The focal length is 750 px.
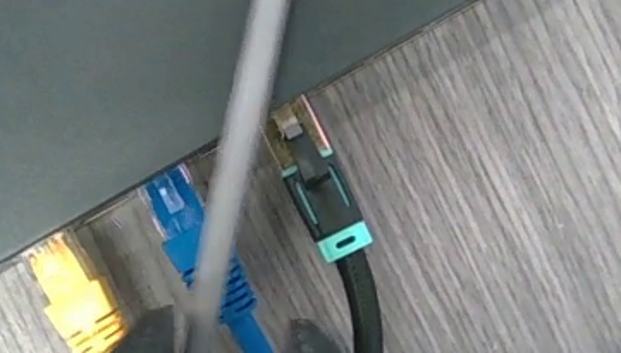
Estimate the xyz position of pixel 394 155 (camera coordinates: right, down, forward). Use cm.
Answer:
(1.9, -0.4, 17.7)

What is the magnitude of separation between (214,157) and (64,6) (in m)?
0.047

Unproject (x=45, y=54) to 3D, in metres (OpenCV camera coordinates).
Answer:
(-0.053, -0.024, 0.146)

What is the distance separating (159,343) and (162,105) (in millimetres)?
50

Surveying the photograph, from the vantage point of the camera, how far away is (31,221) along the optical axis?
0.473ft

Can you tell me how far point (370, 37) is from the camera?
0.152 m

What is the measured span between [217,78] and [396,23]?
37 millimetres

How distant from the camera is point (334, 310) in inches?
6.88

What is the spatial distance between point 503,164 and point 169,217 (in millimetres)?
79

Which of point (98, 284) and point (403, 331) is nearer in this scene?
point (98, 284)

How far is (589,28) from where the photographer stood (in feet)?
0.600

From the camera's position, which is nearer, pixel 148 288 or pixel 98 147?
pixel 98 147

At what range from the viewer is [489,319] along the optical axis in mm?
178

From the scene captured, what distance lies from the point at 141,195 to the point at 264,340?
4.4 cm

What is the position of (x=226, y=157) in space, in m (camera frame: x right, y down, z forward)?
(-0.016, -0.003, 0.143)

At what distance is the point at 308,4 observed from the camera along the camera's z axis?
15.1 cm

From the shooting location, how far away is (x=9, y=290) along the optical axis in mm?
167

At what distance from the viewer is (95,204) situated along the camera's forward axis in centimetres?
14.6

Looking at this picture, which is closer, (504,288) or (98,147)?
(98,147)

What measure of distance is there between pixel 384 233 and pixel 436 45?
0.045 metres

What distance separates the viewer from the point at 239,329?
0.160 m
